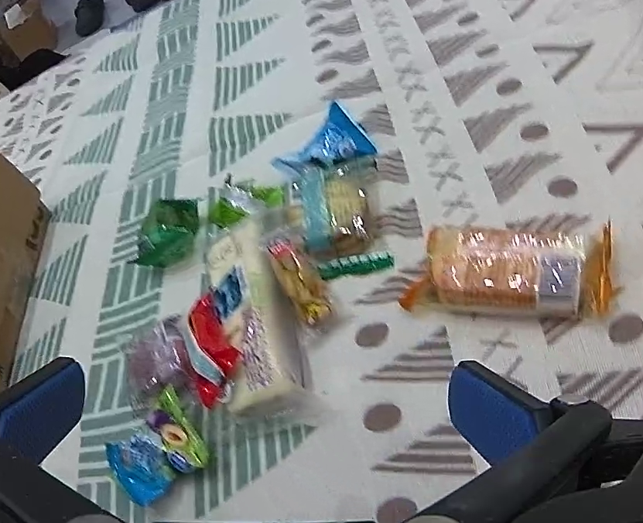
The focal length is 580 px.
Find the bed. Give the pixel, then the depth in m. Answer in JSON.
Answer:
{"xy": [597, 86], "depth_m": 0.320}

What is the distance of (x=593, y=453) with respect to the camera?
82 mm

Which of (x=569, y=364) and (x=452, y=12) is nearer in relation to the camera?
(x=569, y=364)

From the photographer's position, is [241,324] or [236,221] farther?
[236,221]

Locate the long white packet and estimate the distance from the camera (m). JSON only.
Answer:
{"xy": [261, 326], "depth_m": 0.285}

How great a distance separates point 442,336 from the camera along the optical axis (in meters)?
0.278

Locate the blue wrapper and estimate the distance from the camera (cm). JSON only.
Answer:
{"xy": [138, 463], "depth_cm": 27.7}

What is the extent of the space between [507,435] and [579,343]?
0.162m

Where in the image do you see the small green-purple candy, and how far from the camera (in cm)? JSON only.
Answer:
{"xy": [181, 424], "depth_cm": 28.7}

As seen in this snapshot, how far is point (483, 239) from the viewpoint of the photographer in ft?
0.889

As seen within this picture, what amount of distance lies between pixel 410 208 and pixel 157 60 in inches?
15.09

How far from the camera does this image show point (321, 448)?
0.267m

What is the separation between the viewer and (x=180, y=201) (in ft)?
1.233

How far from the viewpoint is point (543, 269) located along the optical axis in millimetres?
248

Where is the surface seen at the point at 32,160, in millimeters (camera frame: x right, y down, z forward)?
(-318, -108, 571)

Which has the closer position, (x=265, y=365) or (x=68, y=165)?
(x=265, y=365)

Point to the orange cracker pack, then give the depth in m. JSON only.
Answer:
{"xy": [508, 273], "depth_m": 0.255}

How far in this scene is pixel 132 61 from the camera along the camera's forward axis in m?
0.606

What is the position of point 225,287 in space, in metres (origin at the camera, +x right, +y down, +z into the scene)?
(-0.053, 0.015, 0.319)

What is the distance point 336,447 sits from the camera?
0.265 m

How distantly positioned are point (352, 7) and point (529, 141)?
0.799ft

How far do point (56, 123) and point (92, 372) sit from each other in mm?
378
